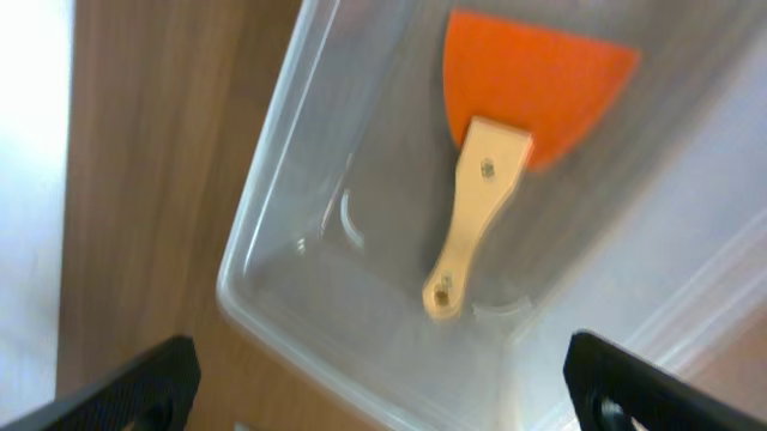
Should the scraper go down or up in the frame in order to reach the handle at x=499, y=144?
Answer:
down
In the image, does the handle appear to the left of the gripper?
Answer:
No.
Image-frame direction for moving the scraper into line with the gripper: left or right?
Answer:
left
